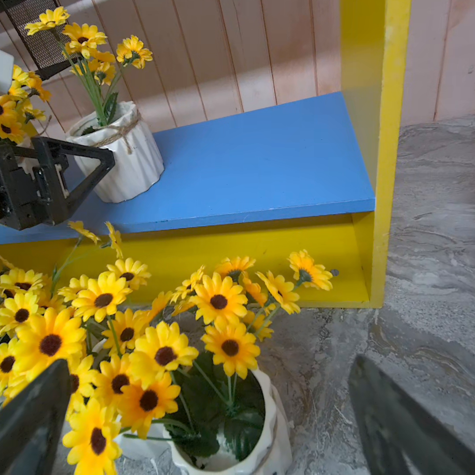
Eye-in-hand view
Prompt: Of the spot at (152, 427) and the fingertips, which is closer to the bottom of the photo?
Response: The spot at (152, 427) is nearer the bottom of the photo than the fingertips.

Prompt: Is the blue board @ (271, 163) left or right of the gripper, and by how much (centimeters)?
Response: Close to 6.1 centimeters right.

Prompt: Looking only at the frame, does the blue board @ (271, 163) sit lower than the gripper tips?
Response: No.

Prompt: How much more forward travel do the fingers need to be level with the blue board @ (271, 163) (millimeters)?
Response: The blue board @ (271, 163) is 243 millimeters ahead.

